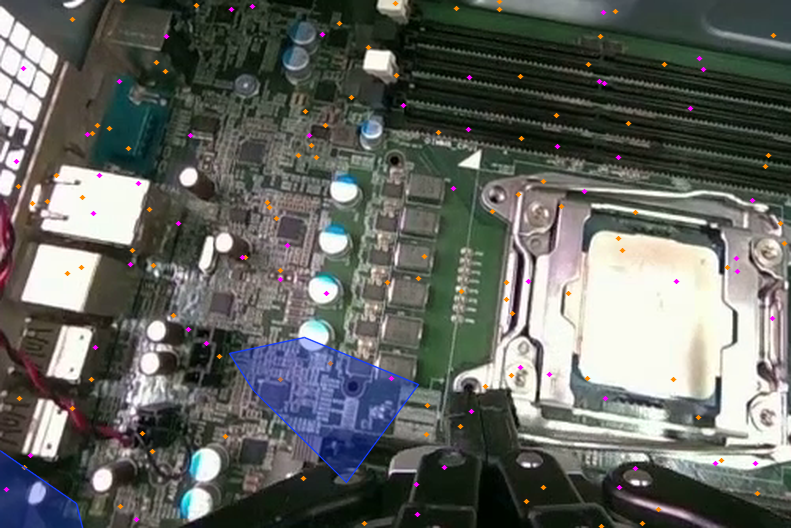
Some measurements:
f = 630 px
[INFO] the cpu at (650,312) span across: 5.0 centimetres
